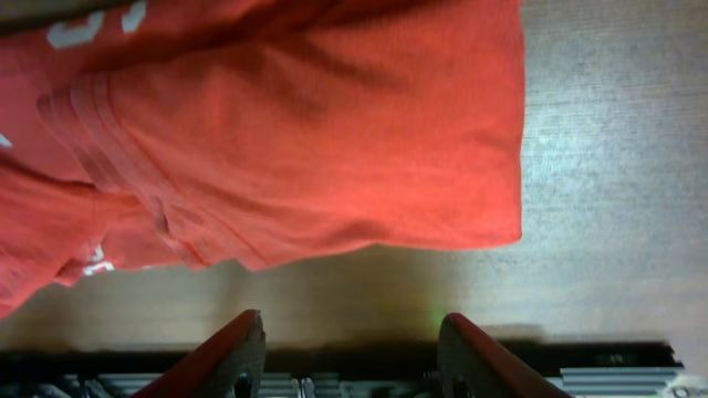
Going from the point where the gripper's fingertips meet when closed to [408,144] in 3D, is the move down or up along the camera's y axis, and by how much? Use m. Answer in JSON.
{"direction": "up", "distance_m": 0.057}

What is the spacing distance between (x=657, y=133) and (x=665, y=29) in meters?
0.06

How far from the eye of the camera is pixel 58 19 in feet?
0.54

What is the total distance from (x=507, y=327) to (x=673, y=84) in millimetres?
220

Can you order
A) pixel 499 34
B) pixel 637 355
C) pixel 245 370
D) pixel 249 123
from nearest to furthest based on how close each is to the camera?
pixel 245 370 < pixel 499 34 < pixel 249 123 < pixel 637 355

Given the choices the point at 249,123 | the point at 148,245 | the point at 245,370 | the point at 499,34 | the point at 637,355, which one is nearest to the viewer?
the point at 245,370

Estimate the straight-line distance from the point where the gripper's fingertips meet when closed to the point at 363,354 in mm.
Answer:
283

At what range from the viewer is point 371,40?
0.13 metres

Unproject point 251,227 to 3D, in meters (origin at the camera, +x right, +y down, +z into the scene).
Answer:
(-0.057, 0.017, 0.206)

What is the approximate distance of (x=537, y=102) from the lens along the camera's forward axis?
0.18m

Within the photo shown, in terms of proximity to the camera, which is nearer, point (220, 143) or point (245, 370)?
point (245, 370)

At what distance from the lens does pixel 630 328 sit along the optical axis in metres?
0.30

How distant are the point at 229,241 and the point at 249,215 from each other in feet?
0.13

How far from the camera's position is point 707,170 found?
0.20m

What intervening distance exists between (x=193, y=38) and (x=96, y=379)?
1.291ft

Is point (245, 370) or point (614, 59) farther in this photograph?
point (614, 59)

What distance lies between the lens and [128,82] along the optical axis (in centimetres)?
14.5

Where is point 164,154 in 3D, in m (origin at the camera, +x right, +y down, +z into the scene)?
(-0.083, -0.019, 0.159)

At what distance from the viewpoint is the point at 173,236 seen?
0.699ft

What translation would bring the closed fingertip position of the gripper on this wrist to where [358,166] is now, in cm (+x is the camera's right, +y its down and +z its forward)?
(0.4, -4.9, 6.4)

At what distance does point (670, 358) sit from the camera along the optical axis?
1.037 feet

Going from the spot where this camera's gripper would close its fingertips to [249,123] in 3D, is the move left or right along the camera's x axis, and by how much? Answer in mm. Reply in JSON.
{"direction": "left", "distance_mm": 42}

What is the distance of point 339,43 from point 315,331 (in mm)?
267

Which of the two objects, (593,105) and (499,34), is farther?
(593,105)

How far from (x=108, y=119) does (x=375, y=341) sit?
0.916 feet

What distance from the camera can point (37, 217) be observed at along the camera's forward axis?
0.680 feet

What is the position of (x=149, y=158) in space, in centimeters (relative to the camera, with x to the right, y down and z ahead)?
(-9.1, -1.8, 16.1)
